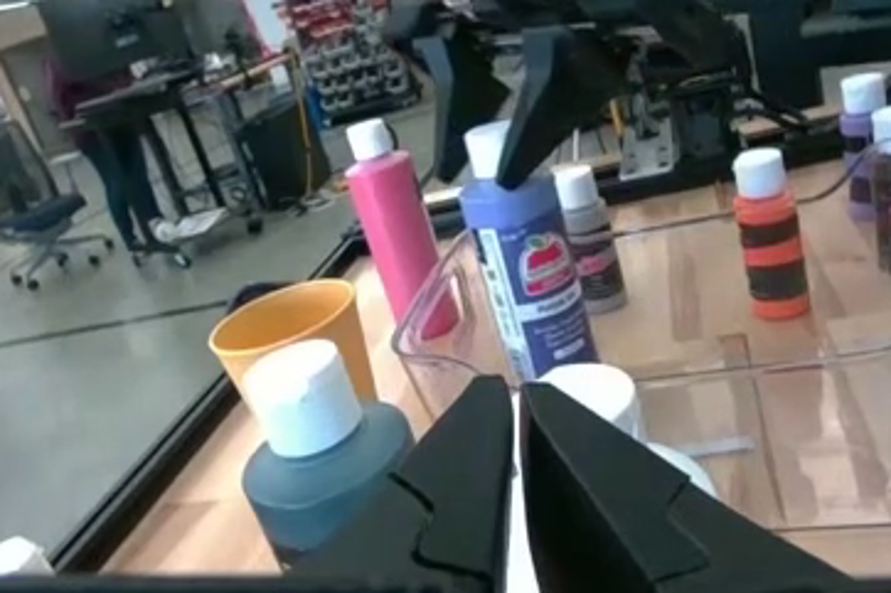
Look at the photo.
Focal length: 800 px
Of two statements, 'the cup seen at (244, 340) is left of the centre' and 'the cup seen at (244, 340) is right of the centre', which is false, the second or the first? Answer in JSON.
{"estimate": "the second"}

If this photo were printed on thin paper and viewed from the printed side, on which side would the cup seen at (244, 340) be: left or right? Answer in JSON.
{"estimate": "left"}

